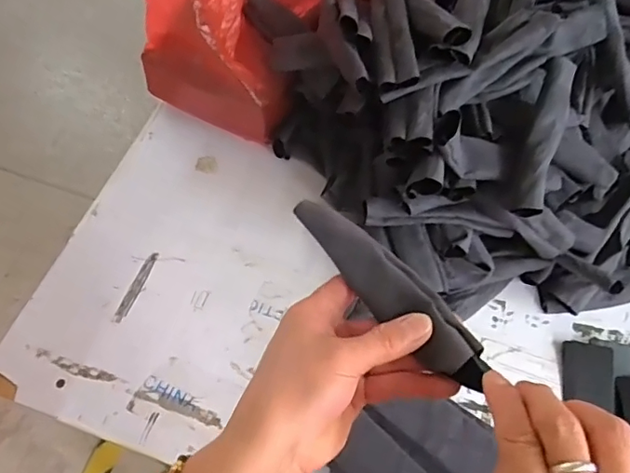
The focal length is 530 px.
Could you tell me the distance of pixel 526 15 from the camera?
0.463m

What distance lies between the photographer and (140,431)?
18.50 inches

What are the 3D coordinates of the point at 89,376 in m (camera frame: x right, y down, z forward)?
(-0.209, 0.130, 0.491)

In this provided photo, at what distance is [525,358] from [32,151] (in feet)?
5.381

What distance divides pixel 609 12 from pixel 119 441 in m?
0.603

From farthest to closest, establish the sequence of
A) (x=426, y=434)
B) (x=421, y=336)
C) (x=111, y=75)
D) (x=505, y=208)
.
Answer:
(x=111, y=75), (x=505, y=208), (x=426, y=434), (x=421, y=336)

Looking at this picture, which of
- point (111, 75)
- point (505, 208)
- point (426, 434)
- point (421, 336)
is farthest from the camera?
point (111, 75)

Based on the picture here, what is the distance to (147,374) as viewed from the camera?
1.622 ft

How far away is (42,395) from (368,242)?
13.47 inches

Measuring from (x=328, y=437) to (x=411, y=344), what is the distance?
70 mm

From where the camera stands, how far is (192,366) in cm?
50.3

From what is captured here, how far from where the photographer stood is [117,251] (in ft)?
1.802

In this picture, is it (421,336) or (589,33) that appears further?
(589,33)

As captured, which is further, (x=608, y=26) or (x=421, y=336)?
(x=608, y=26)

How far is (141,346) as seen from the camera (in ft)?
1.663

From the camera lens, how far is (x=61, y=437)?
48.98 inches

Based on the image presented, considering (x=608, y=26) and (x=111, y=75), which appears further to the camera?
(x=111, y=75)

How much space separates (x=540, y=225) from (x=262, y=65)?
0.325 m

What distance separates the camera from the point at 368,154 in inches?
21.76

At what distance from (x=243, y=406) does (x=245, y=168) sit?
36.7 cm

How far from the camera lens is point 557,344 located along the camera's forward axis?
533 mm

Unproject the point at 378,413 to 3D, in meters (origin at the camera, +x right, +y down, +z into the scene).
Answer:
(0.056, 0.156, 0.465)

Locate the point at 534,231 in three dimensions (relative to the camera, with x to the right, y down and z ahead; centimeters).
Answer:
(20.7, -0.5, 49.8)
